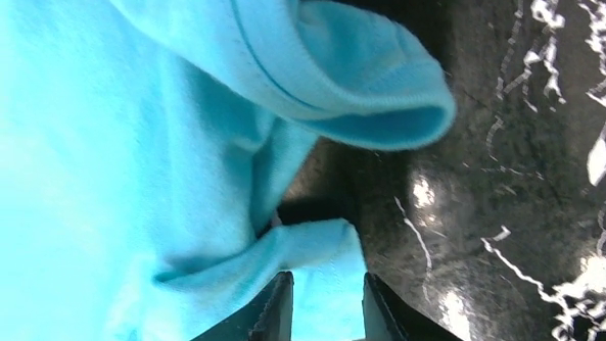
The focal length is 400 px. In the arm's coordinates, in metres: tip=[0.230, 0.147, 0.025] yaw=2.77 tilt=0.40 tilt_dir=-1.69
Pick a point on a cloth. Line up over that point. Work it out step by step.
Cloth: pixel (167, 106)
Going straight down, the gripper lands at: (327, 277)
Error right in the picture: about -0.045 m
Error up in the picture: about 0.065 m
Picture right, in the arm's axes = (cos(yaw), sin(yaw)) = (cos(2.77), sin(2.77)) = (-0.932, 0.363)
Picture up, in the arm's axes = (-sin(yaw), cos(yaw)) = (-0.363, -0.932)
Move = error right * picture right + error up * picture up = -0.045 * (-0.932, 0.363) + 0.065 * (-0.363, -0.932) = (0.018, -0.077) m
Goal = tip + move = (0.230, 0.147) + (0.018, -0.077) = (0.248, 0.070) m
Distance to move = sqrt(0.018^2 + (-0.077)^2) = 0.079 m
Lined up before moving (within 0.02 m)? 0.079 >= 0.02, so no
